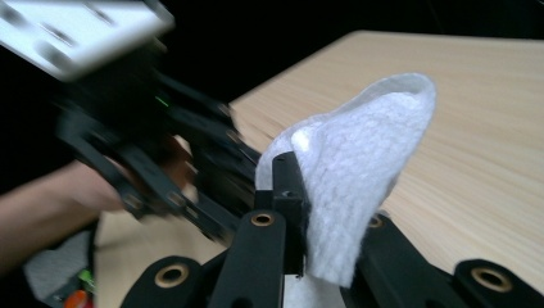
**Nearer to camera: the surface at column 511, row 113, or the surface at column 257, row 137?**
surface at column 511, row 113

**Quick one: depth of the surface at column 375, row 51, in cm? Roughly is fine.**
50

**42 cm — is the surface at column 524, row 247 closer than that to the camera? (Y/N)**
Y

**Camera distance of the surface at column 352, row 256, in cm? Roughly is fine.**
6

